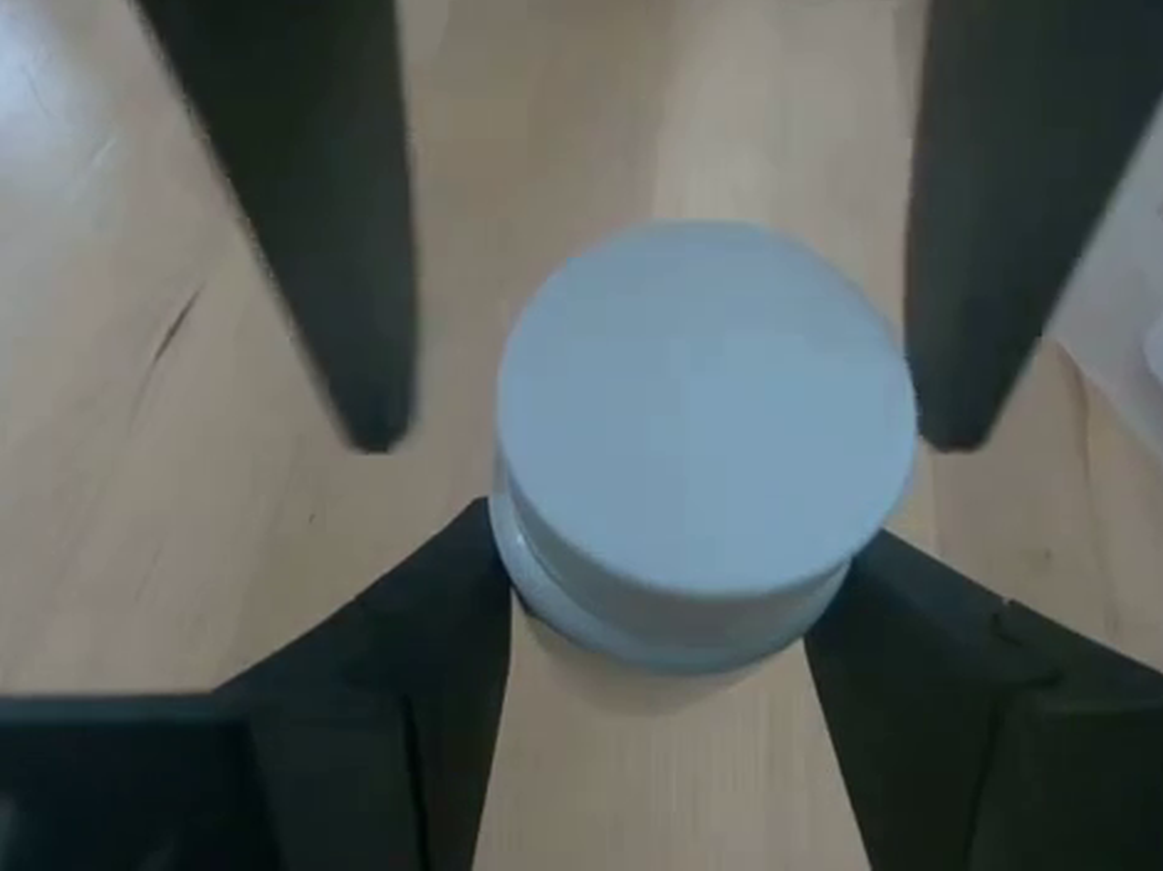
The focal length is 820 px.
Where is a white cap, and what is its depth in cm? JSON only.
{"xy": [706, 436], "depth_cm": 7.2}
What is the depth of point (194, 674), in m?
0.205
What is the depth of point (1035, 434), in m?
0.251
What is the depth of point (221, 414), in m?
0.242
